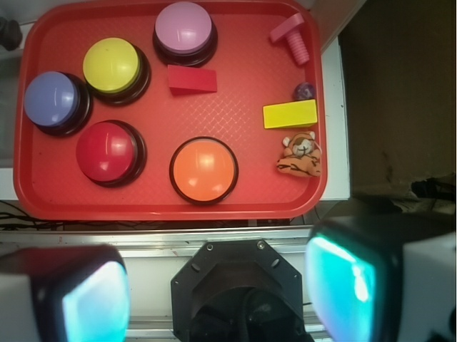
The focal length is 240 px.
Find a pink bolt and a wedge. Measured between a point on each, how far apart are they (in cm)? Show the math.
Pink bolt: pixel (293, 37), depth ≈ 30.2 cm
Wedge: pixel (290, 115), depth ≈ 29.8 cm
Difference across the image ≈ 10.6 cm
Depth difference = 30.2 − 29.8 = 0.4 cm
Total distance = √(difference across the image² + depth difference²) = √(10.6² + 0.4²) = 10.6 cm
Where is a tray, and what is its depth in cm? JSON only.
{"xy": [172, 203], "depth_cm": 30.4}
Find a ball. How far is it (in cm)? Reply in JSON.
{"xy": [305, 92], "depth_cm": 29.4}
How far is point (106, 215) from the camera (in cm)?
28.8
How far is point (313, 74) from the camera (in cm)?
30.5
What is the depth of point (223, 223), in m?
0.31
